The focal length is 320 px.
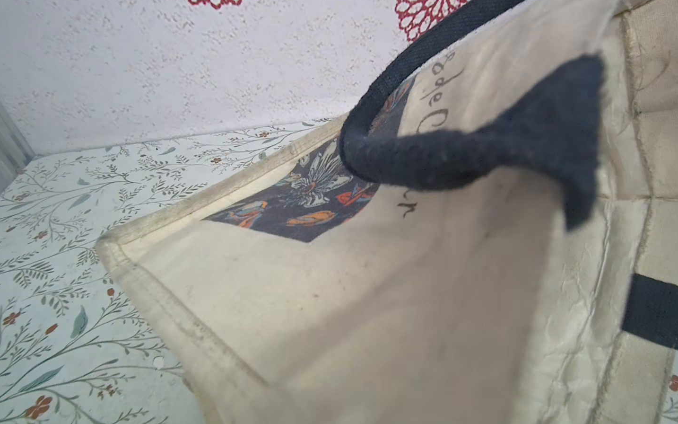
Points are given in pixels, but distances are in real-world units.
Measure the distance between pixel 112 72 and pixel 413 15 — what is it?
488 mm

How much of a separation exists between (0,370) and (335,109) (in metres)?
0.522

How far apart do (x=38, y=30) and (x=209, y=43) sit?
8.82 inches

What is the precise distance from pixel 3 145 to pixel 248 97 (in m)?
0.385

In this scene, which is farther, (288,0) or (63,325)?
(288,0)

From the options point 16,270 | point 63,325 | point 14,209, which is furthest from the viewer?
point 14,209

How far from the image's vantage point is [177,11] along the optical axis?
45.6 cm

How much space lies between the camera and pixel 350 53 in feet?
1.766

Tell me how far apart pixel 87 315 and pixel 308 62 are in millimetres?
445

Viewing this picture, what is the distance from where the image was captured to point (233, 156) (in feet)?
1.600

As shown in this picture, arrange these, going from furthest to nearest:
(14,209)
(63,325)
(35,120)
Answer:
(35,120) > (14,209) > (63,325)

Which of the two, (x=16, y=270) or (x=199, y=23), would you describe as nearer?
(x=16, y=270)

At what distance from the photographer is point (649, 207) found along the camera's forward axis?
0.218 meters

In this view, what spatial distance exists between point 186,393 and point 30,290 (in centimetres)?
21.3

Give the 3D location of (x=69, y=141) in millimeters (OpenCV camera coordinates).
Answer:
(-459, -113, 539)

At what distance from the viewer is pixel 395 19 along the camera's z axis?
52.0cm

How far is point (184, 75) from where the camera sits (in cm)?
51.0

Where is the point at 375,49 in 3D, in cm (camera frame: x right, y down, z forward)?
(6.2, -26.4, 54.3)

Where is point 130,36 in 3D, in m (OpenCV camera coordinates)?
(-0.308, -0.244, 0.463)

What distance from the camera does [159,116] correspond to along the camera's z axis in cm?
54.1

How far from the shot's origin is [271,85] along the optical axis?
21.52 inches

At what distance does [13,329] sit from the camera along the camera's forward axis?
0.950 ft

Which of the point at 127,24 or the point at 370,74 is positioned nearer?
the point at 127,24
